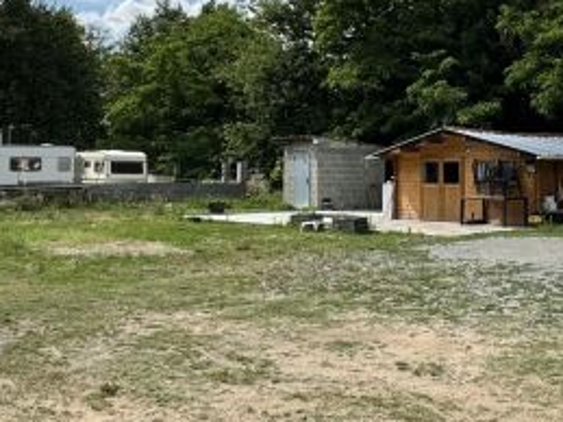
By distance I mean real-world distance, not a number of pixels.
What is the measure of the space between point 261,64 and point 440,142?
1437cm

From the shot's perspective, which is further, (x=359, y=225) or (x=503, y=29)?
(x=503, y=29)

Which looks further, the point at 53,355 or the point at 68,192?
the point at 68,192

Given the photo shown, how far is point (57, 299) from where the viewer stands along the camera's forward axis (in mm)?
12215

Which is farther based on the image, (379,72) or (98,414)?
(379,72)

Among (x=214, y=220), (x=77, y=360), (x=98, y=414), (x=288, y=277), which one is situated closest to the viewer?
(x=98, y=414)

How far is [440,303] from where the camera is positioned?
11.0m

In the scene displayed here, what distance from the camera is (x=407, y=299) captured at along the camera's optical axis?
11.4 m

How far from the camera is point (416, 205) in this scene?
93.9 feet

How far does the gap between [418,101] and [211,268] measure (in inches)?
768

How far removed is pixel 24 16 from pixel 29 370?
4622 cm

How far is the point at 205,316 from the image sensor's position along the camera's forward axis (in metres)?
10.6

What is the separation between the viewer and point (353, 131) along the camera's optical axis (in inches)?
1446

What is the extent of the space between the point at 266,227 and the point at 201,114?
27.0m

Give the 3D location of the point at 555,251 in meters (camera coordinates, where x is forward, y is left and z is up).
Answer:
(16.97, -4.94, -0.76)

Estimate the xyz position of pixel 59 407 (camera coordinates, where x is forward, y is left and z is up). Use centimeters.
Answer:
(667, 132, -122)

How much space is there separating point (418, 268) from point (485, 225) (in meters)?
11.3

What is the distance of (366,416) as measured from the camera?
6.07m

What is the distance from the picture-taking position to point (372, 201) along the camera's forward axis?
34.2 metres

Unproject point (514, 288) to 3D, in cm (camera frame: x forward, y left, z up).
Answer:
(1207, -296, -100)

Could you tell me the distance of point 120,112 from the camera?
5168cm

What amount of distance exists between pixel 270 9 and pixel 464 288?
30.5 meters

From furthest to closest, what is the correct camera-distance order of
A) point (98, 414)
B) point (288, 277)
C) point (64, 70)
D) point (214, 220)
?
point (64, 70) > point (214, 220) > point (288, 277) > point (98, 414)
